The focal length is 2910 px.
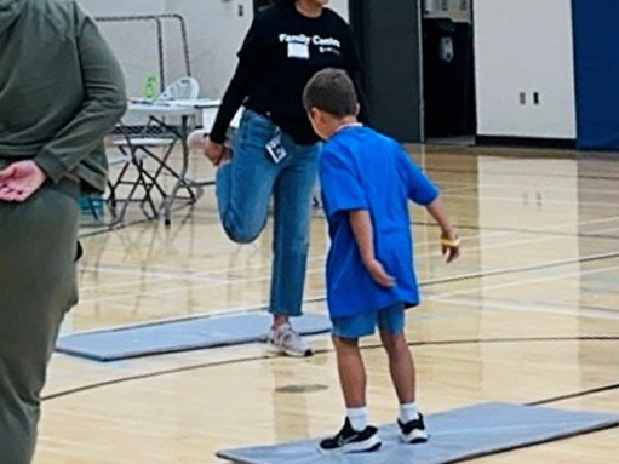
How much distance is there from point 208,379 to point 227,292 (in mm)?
3320

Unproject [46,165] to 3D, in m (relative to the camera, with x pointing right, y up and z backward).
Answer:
(-0.64, 0.16, -7.04)

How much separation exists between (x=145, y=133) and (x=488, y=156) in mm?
5724

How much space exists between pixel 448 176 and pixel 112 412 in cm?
1247

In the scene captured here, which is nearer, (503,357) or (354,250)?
(354,250)

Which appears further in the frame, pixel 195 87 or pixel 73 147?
pixel 195 87

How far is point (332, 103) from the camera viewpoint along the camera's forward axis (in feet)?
30.7

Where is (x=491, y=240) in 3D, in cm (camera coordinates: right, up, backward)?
(107, -5, -1719)

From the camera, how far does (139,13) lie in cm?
2995

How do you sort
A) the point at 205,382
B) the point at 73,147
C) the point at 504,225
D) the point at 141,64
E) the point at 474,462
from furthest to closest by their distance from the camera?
the point at 141,64, the point at 504,225, the point at 205,382, the point at 474,462, the point at 73,147

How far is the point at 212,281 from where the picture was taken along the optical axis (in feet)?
50.0

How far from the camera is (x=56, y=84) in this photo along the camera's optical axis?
714 centimetres

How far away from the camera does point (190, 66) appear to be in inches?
1179

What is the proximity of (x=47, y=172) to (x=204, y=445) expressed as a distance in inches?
111

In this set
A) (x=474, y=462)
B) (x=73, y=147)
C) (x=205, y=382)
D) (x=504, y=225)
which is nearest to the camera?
(x=73, y=147)

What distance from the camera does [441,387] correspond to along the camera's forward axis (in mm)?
10878

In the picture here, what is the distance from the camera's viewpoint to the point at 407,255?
9.24 metres

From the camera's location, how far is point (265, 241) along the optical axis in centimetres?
1778

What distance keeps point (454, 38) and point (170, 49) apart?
3.87 meters

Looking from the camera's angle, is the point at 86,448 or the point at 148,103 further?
the point at 148,103

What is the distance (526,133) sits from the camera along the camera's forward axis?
26248 mm

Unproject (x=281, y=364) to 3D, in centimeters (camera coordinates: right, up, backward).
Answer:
(-11, -53, -1175)

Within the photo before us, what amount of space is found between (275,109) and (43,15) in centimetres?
468
